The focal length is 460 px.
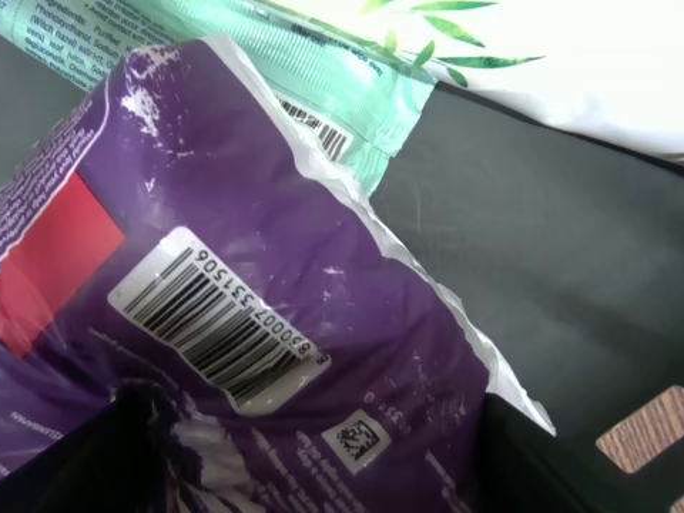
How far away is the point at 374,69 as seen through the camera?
12.7 cm

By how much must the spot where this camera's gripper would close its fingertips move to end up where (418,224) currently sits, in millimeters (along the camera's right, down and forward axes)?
(31, -43, 37)

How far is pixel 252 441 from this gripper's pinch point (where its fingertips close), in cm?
2.2

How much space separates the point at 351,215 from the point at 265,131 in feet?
0.066

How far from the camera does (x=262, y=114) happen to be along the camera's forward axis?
77 mm

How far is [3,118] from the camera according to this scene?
11.9 cm

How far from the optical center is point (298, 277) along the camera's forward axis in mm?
72

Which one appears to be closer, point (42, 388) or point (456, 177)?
point (42, 388)

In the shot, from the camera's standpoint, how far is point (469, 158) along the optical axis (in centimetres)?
13.0

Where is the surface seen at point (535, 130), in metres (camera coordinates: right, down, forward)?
(0.052, -0.034, 0.130)

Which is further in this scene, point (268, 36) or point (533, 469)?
point (268, 36)

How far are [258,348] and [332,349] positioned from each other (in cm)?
1.2

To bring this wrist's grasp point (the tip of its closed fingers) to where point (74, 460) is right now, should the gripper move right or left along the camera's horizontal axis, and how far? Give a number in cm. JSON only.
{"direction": "left", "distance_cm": 2.9}

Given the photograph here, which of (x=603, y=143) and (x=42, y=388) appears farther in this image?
(x=603, y=143)

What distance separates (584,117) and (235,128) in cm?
10.1

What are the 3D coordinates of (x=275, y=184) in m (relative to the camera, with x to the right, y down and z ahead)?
(-0.011, -0.012, 0.074)

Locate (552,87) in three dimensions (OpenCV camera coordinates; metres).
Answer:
(0.056, -0.045, 0.128)

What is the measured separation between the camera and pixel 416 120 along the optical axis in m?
0.129

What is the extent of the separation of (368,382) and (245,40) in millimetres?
95

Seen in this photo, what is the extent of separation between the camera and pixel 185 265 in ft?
0.209

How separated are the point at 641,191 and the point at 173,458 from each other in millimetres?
131

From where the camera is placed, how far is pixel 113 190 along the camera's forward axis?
0.208 feet

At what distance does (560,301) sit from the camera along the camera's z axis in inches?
5.20

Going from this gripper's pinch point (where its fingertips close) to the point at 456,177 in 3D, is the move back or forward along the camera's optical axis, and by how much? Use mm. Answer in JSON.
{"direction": "forward", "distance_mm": 36}
